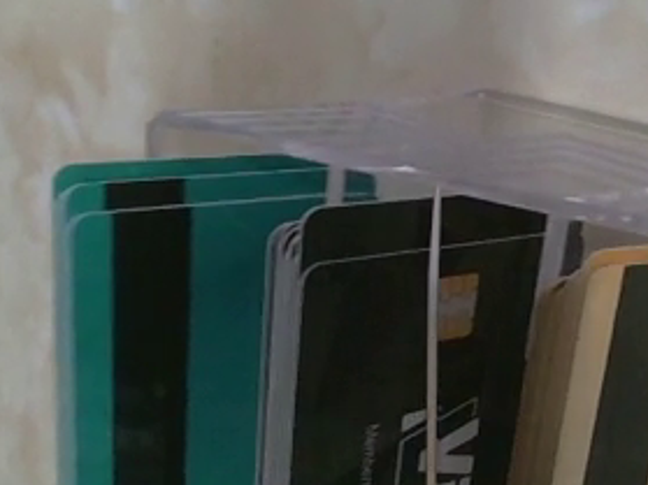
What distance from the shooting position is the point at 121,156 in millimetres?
262

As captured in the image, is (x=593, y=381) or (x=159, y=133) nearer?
(x=593, y=381)

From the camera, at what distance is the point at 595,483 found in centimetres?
12.6

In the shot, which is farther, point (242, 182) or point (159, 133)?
point (159, 133)

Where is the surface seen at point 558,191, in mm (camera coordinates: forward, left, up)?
(128, -34, 7)

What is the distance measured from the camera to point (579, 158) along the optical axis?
0.146m

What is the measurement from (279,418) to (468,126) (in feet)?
0.217

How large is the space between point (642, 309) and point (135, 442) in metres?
0.087

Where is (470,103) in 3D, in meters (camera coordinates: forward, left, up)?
(0.181, -0.029, 0.028)

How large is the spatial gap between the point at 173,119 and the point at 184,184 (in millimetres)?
94

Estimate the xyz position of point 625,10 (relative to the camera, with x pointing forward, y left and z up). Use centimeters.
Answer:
(15.6, -5.3, 4.1)

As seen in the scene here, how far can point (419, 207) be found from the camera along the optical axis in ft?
0.434

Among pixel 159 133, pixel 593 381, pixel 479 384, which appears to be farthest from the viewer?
pixel 159 133

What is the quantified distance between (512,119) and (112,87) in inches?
4.95

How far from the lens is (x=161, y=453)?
16.0 cm

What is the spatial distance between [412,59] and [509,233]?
0.062 m

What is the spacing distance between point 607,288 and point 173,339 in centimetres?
7.2

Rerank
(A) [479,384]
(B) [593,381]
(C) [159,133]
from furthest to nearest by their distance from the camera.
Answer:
(C) [159,133]
(A) [479,384]
(B) [593,381]

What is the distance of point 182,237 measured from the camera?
147mm

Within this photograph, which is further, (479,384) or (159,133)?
(159,133)

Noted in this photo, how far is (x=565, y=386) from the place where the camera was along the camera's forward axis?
0.405 ft

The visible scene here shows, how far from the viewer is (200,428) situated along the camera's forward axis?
16.0 centimetres

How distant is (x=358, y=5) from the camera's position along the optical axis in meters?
0.195
